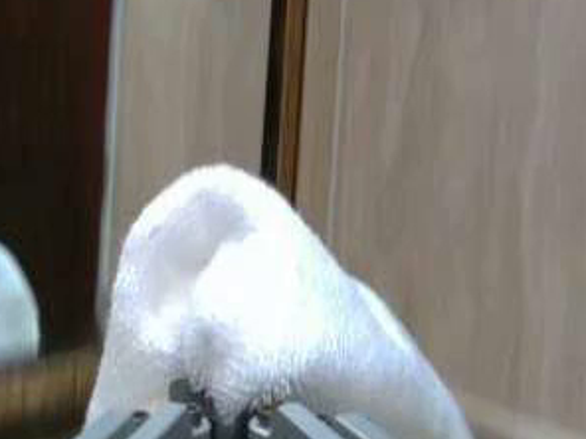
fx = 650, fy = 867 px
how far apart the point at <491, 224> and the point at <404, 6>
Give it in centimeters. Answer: 17.8 cm or so.
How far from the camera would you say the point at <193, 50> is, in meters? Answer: I'd estimate 0.807 m.
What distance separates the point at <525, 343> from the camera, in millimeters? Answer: I'd say 592 mm.
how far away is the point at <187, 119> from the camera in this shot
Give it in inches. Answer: Depth: 32.0 in.
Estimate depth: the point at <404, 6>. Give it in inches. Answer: Roughly 25.7 in from the viewpoint.
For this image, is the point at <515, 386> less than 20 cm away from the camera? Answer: Nope.
